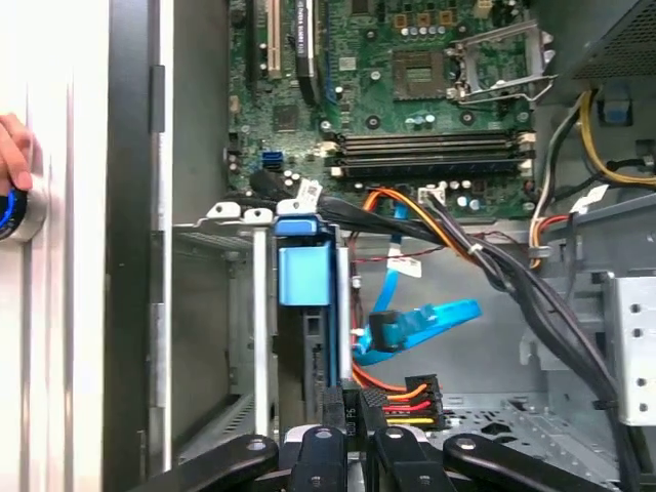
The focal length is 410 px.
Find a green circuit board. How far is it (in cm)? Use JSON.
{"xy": [361, 50], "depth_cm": 33.4}
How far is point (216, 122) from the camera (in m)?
0.304
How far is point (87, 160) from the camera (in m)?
0.367
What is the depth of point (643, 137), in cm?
32.1
